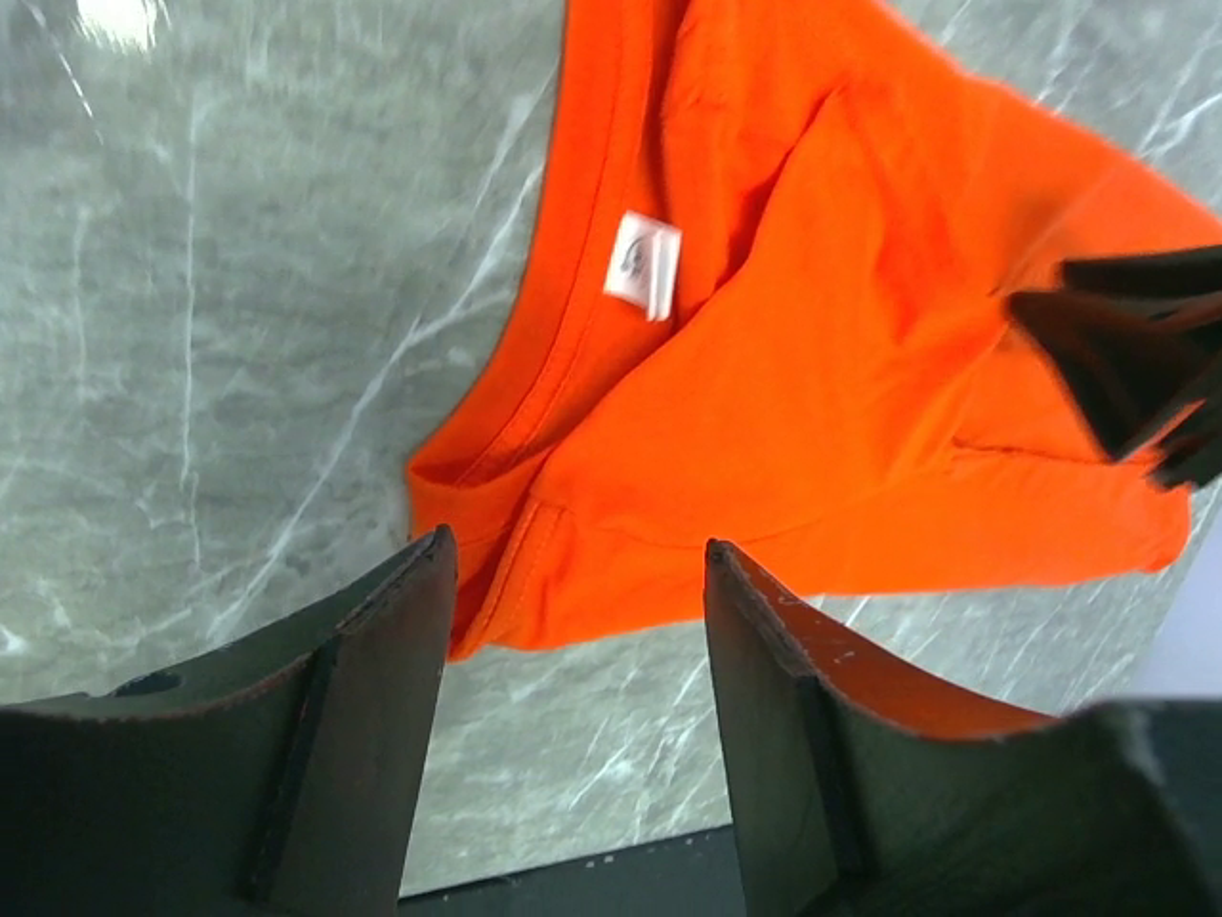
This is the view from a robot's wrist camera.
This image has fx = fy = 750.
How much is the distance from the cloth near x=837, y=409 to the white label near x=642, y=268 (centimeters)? 11 centimeters
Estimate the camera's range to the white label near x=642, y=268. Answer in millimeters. 241 millimeters
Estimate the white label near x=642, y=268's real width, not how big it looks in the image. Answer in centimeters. 2 centimeters
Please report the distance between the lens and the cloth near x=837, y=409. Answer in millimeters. 299 millimeters
